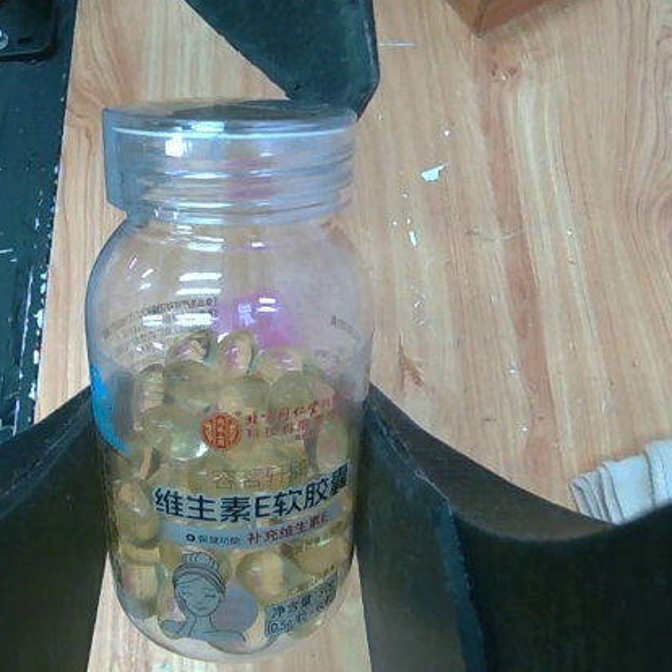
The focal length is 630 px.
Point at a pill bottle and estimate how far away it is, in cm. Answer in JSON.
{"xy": [229, 305], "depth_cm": 9.3}
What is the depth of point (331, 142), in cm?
9.1
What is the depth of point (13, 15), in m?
0.428
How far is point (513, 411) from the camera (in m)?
0.316
